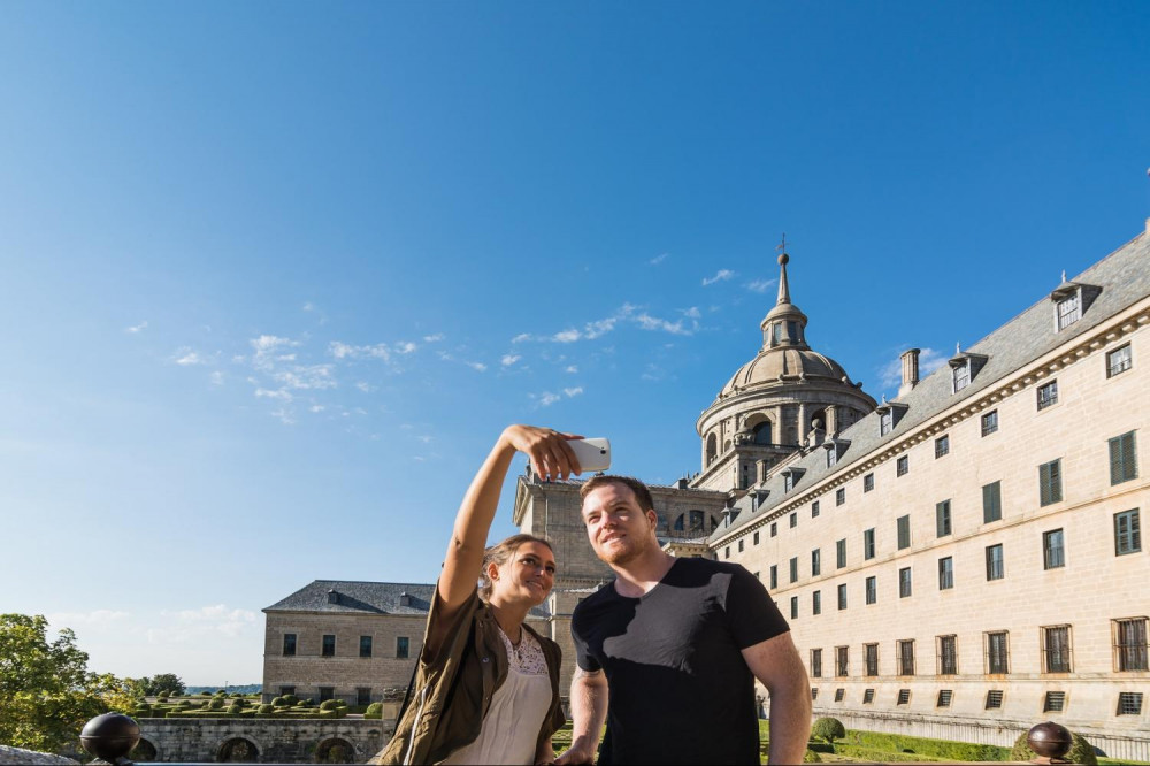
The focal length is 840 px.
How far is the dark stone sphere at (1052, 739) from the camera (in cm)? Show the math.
Endpoints: (1026, 741), (1072, 741)
True span ~ 21.7 cm
Apparent span = 1072 - 1026 = 46 px
Distance = focal length * true span / apparent span = 840 * 21.7 / 46 = 396.3 cm
